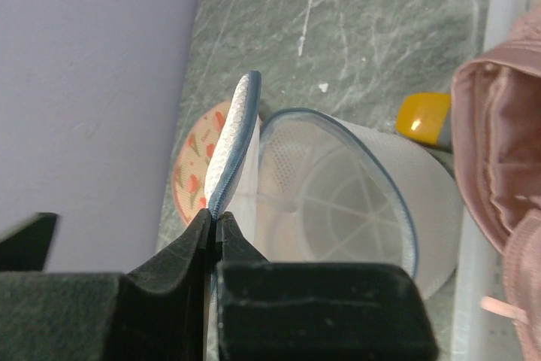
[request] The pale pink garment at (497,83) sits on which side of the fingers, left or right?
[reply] right
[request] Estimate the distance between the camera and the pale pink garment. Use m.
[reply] 0.165 metres
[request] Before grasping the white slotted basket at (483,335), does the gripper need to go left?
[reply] no
